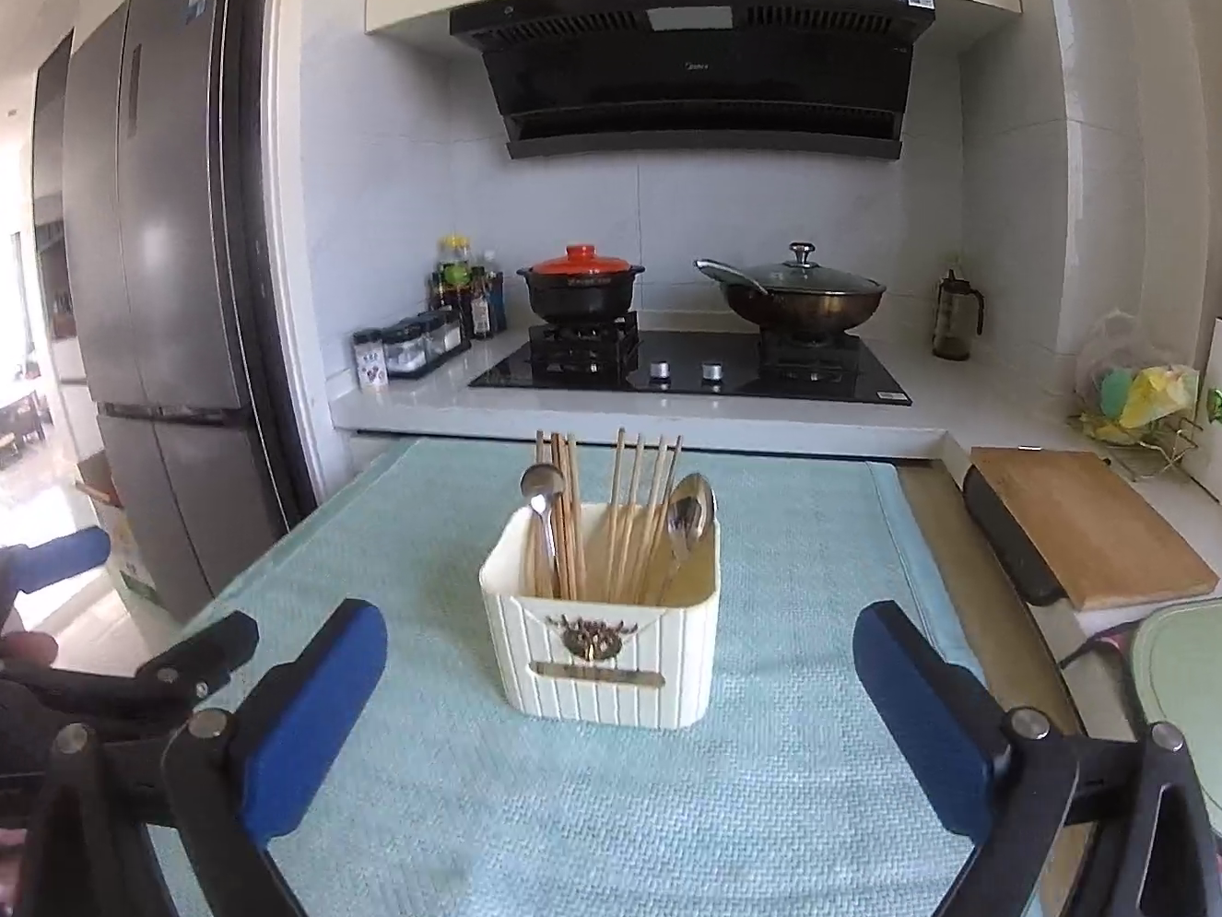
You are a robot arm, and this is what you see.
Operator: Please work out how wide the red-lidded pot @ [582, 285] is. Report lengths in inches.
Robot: 7.9 in
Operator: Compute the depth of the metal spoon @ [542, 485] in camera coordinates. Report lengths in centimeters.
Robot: 44.2 cm
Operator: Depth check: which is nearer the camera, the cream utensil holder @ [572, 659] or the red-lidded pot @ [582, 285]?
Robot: The cream utensil holder
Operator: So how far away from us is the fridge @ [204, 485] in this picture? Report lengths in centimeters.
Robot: 103.6 cm
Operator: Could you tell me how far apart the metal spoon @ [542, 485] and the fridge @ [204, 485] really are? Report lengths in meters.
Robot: 1.066 m
